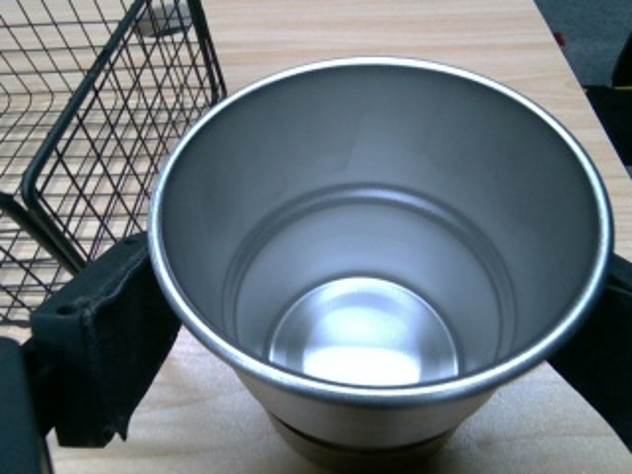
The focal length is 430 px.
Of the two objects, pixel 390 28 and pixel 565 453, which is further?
pixel 390 28

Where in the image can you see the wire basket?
(24, 149)

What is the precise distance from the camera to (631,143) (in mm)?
1011

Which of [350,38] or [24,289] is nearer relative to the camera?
[24,289]

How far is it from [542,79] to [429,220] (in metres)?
0.17

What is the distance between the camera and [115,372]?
0.07 m

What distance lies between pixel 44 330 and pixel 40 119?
0.23 metres

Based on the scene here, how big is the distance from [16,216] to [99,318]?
49 mm

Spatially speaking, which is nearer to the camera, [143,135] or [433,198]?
[433,198]

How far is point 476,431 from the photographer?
4.96 inches

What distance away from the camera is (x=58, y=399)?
0.207 ft

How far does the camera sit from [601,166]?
18.7 cm

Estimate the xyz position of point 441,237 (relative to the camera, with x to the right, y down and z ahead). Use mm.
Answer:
(31, 0, 105)

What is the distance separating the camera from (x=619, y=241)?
0.537 ft

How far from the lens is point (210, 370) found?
143 millimetres

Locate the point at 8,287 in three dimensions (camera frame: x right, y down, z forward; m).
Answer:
(-0.122, 0.020, 0.168)

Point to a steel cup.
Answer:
(378, 245)

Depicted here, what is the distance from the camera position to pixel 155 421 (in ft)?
0.44

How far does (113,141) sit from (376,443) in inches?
8.03
